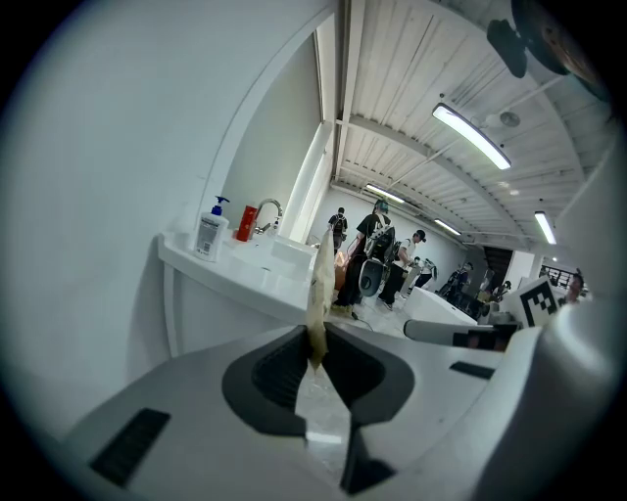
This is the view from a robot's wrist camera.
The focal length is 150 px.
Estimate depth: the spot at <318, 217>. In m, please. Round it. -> 4.30 meters
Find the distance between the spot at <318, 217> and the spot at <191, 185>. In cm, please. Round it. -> 403 centimeters
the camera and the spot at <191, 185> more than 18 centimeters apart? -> Yes
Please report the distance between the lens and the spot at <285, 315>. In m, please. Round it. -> 0.34 meters
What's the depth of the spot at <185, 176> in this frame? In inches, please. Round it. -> 14 inches
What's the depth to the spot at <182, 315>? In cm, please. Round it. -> 38 centimeters
